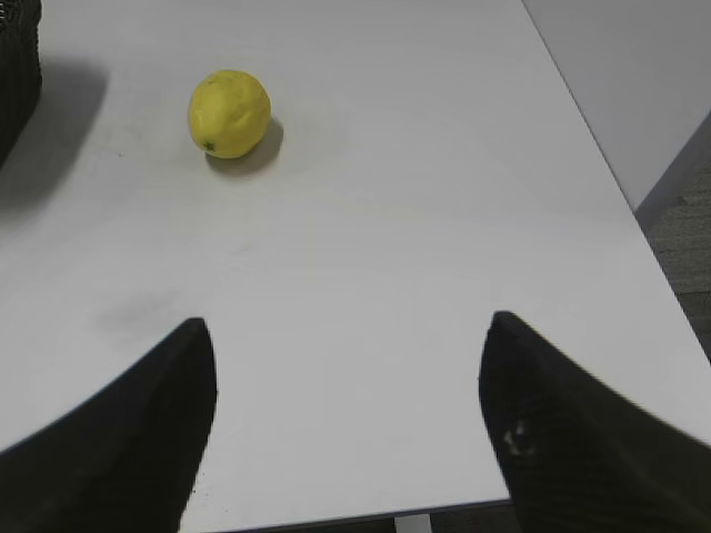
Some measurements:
width (the lemon): 62 millimetres
